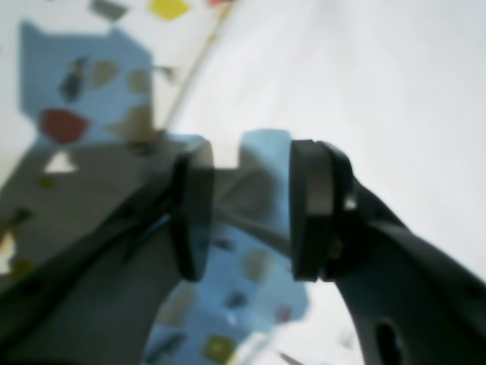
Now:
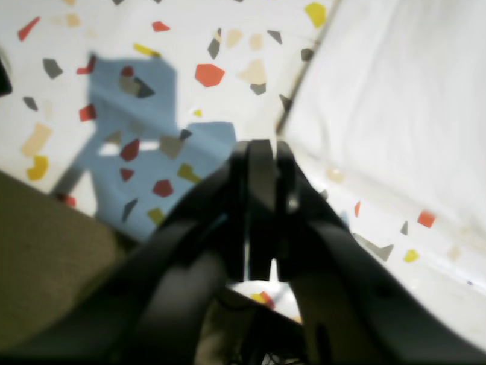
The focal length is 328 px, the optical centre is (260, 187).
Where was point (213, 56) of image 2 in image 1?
[69, 98]
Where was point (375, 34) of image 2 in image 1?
[304, 78]
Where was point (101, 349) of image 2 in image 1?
on the gripper
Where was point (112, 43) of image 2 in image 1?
out of view
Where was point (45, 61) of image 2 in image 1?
out of view
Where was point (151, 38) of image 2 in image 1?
out of view
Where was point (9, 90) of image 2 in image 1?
out of view
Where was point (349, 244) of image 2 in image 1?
on the gripper
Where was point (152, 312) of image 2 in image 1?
on the gripper
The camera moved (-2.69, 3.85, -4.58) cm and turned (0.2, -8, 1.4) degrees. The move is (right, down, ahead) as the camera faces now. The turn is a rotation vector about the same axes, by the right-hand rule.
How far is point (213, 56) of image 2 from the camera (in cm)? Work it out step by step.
In image 1: (69, 98)
Lens distortion: small
With the camera's turn undone = (69, 98) rotated by (-0.2, 8, -1.4) degrees = (124, 109)
Disparity in x = 124 - 213 = -89 px
Pixels from centre = 124 - 260 = -136 px
Depth = (focal length · move right - pixels from centre · move ahead) / disparity = (328 · (-2.69) - (-136) · (-4.58)) / (-89) = (-882.32 - 622.88) / (-89) = -1505.2 / (-89) = 16.9 cm
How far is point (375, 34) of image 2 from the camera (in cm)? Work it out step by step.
In image 1: (304, 78)
Lens distortion: small
With the camera's turn undone = (304, 78) rotated by (-0.2, 8, -1.4) degrees = (349, 75)
Disparity in y = 75 - 34 = 41 px
Pixels from centre = 75 - 187 = -112 px
Depth = (focal length · move down - pixels from centre · move ahead) / disparity = (328 · 3.85 - (-112) · (-4.58)) / 41 = (1262.8 - 512.96) / 41 = 749.84 / 41 = 18.3 cm
